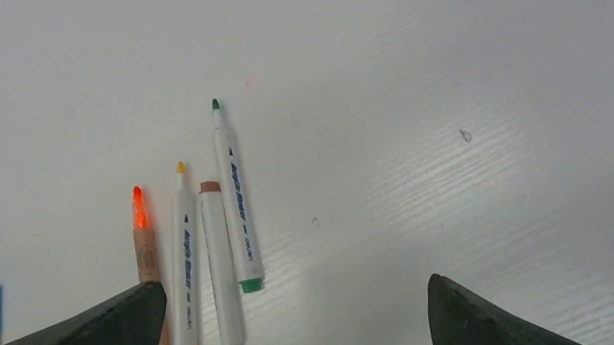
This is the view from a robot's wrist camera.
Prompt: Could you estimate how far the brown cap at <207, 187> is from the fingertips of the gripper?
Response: 0.133 m

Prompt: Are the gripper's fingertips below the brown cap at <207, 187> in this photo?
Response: yes

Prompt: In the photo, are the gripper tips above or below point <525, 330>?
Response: above

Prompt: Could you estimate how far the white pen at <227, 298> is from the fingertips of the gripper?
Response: 0.117 m

